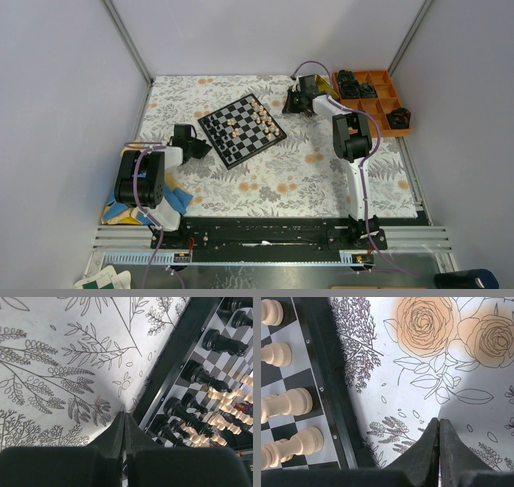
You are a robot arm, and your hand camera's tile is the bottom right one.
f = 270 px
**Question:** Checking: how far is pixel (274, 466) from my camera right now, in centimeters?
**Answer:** Maybe 17.0 cm.

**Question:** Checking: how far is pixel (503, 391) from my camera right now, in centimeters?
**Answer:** Maybe 12.6 cm.

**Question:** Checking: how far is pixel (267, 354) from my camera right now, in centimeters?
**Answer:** Maybe 18.6 cm.

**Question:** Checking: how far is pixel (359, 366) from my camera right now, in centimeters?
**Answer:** Maybe 18.2 cm.

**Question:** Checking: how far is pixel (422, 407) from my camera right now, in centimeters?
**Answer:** Maybe 15.8 cm.

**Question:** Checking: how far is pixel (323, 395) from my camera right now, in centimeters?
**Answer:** Maybe 18.2 cm.

